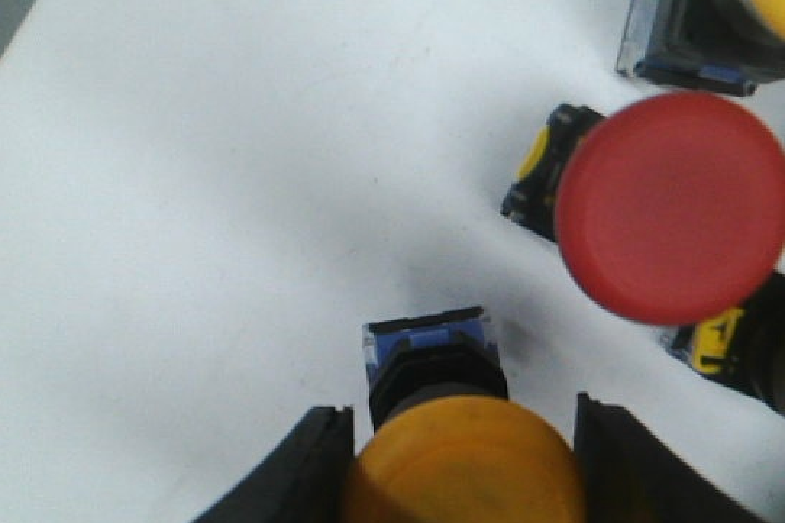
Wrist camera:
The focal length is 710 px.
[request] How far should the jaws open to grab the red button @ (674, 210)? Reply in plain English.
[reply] Something like 3.7 centimetres.
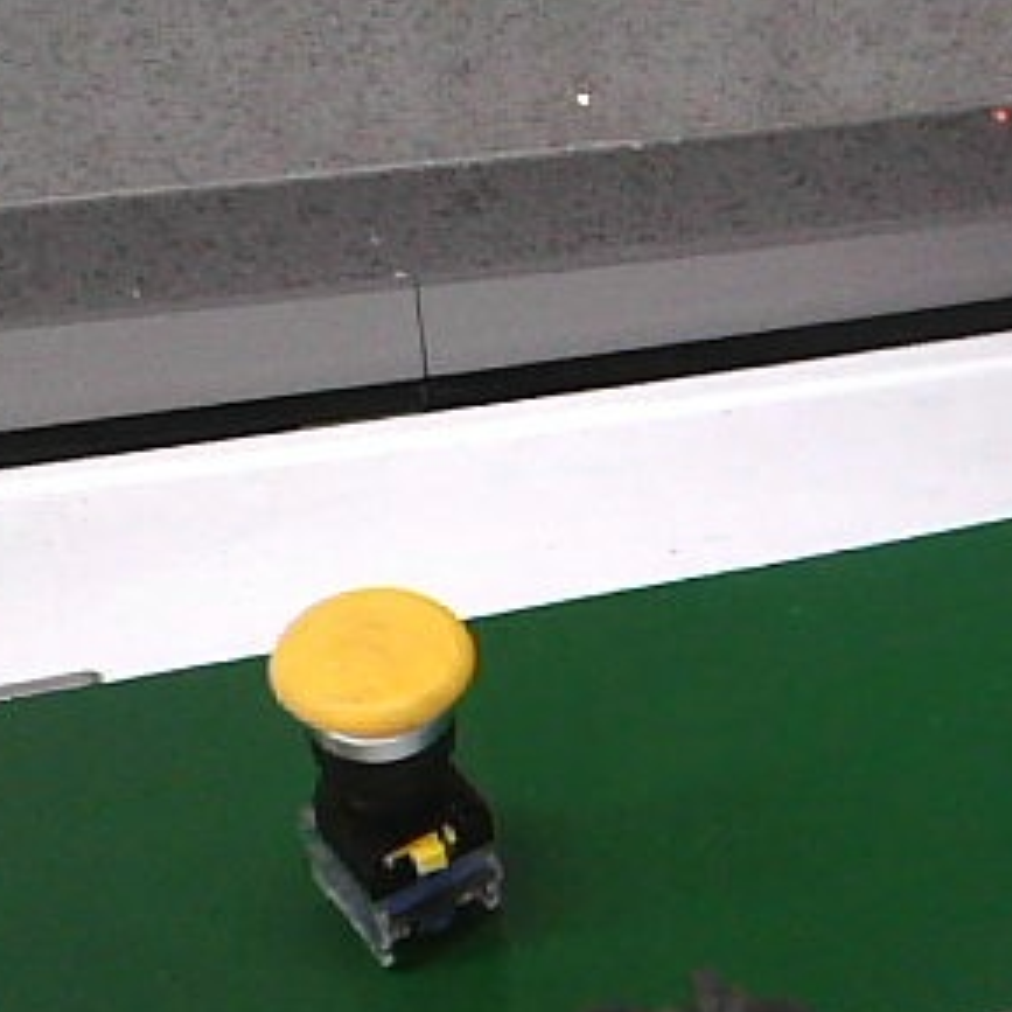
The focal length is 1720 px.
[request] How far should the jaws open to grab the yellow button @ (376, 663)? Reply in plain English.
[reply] Something like 3.7 centimetres.
